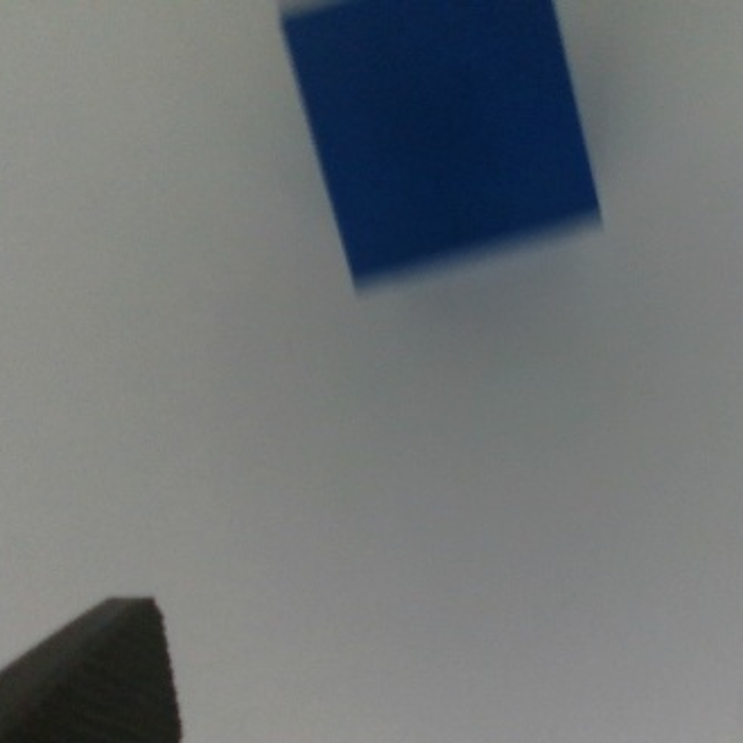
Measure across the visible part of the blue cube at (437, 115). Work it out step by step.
Physical size ≈ 4.8 cm
Opposite edges: (316, 149), (569, 80)
Apparent size = √((569 − 316)² + (149 − 80)²) = 262 px
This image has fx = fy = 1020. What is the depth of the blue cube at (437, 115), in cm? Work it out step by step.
Distance from the camera = focal length × physical size ÷ apparent size = 1020 × 4.8 ÷ 262 = 18.7 cm
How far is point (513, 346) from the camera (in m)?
0.25
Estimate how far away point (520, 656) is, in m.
0.27
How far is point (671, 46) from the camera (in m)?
0.24
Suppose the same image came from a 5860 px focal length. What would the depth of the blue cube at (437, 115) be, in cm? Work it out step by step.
Distance from the camera = focal length × physical size ÷ apparent size = 5860 × 4.8 ÷ 262 = 107.4 cm
